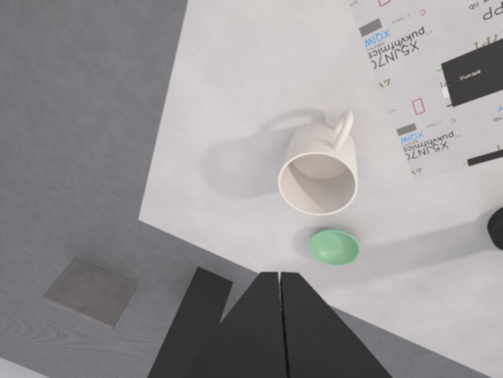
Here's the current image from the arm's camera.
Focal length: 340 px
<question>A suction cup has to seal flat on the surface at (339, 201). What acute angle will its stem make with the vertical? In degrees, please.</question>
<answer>approximately 89°</answer>
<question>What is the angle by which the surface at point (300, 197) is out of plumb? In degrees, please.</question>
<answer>approximately 1°</answer>
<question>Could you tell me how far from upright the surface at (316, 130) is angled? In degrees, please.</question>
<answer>approximately 2°</answer>
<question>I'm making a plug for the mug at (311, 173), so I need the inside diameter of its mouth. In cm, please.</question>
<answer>approximately 9.1 cm</answer>
